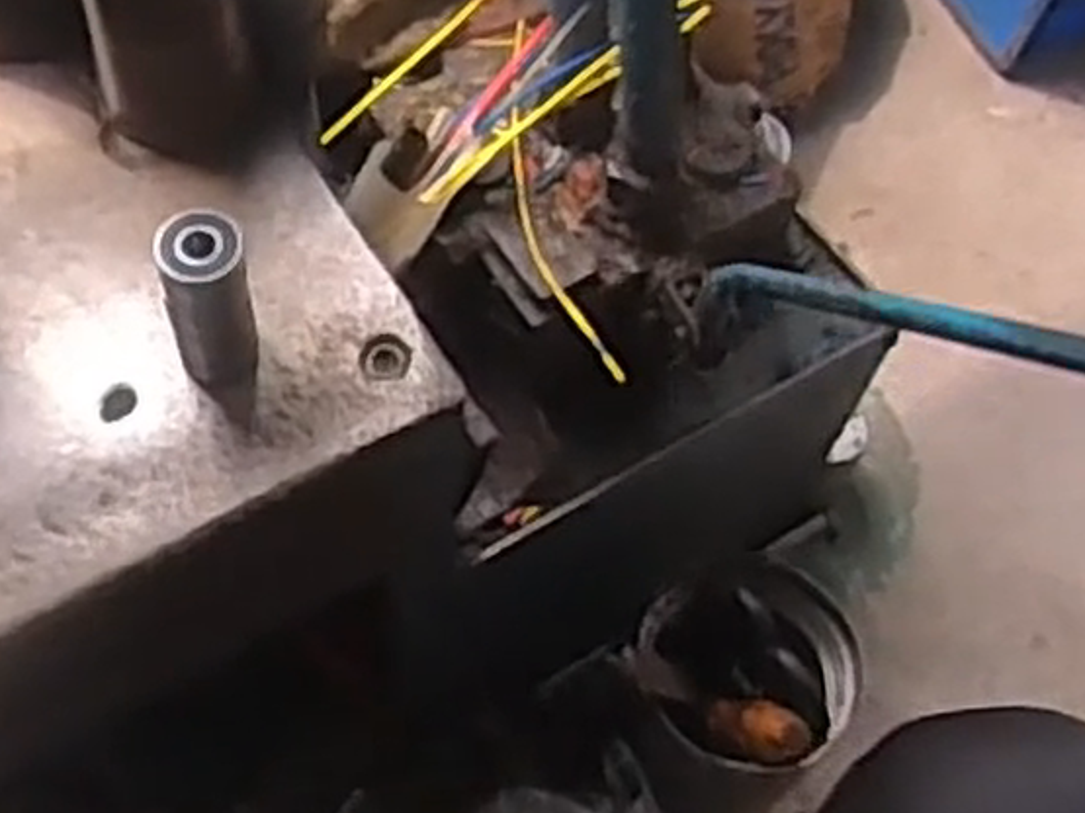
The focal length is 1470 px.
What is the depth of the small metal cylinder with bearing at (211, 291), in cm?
54.4
